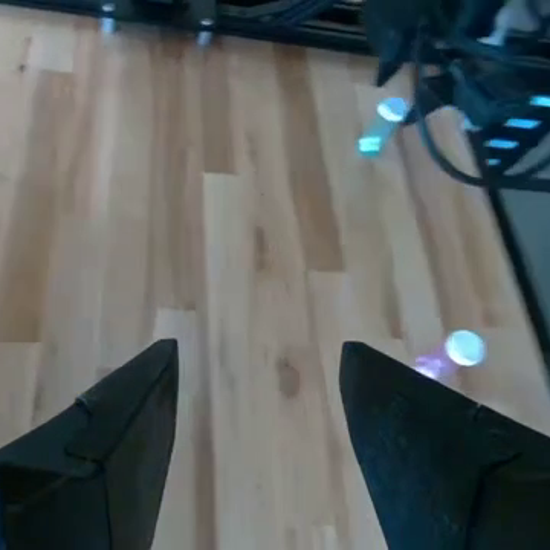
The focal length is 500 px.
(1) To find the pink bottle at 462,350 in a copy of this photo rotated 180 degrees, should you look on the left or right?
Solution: left
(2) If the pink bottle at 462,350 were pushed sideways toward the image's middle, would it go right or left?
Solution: left
